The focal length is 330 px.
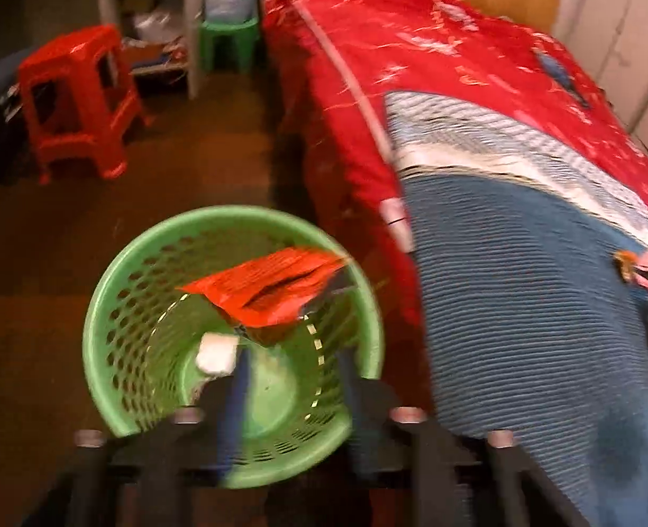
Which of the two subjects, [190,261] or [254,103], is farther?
[254,103]

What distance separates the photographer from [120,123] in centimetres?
83.1

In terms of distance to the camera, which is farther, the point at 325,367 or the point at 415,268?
the point at 325,367

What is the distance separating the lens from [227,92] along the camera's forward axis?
1.248 metres

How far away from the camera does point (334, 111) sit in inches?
16.43

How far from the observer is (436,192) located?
29.1cm

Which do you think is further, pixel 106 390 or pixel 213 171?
pixel 213 171

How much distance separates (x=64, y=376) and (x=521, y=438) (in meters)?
0.805

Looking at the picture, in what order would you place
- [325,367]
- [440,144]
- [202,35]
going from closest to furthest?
1. [440,144]
2. [325,367]
3. [202,35]

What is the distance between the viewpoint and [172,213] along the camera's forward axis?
0.830m

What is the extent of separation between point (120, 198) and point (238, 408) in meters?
0.977

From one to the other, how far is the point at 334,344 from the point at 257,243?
147 mm

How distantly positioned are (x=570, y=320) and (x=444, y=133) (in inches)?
9.68

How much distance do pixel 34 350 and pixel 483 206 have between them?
35.92 inches

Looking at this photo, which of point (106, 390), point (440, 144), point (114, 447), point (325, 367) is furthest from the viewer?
point (325, 367)

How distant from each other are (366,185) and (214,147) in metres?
0.858

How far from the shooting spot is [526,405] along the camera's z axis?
0.167m

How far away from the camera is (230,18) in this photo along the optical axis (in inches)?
45.34

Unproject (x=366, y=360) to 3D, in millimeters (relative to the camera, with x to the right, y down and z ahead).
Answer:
(38, 84, 275)

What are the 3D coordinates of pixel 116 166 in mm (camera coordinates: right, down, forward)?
(-660, -320, 862)

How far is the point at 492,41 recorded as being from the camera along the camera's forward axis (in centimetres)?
100.6

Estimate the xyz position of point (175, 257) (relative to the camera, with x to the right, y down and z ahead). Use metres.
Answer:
(-0.162, -0.007, 0.332)

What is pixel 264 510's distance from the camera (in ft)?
1.570
